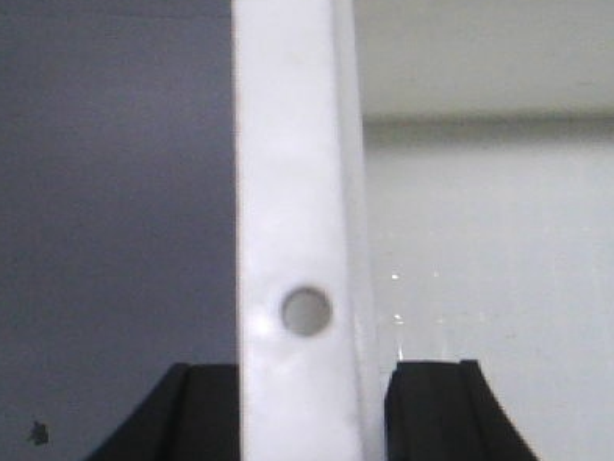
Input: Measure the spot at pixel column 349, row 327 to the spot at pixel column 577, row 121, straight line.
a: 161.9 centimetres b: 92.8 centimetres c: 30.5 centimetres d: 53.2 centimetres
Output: c
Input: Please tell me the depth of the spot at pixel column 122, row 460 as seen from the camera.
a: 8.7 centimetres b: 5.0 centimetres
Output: a
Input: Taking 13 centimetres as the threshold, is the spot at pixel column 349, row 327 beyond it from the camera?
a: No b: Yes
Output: a
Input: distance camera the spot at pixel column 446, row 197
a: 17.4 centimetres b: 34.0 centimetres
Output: b
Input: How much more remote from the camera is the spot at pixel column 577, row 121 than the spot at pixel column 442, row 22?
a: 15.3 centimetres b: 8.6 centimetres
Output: b
